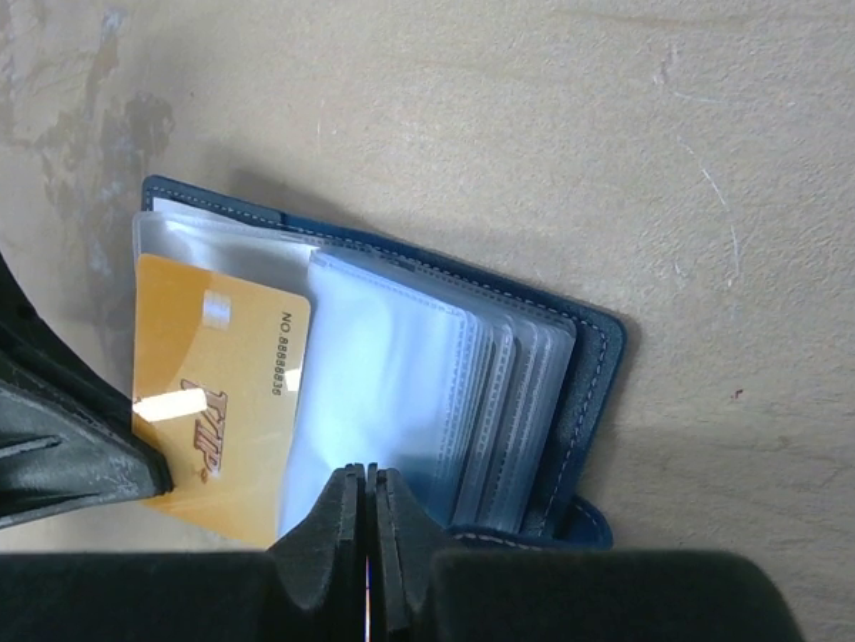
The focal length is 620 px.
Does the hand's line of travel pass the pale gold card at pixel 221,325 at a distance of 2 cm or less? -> No.
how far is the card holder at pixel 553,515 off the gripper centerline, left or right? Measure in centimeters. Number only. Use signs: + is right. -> 4.2
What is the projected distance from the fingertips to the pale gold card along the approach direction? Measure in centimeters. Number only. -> 4.6
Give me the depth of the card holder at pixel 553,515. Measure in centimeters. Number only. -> 13.9
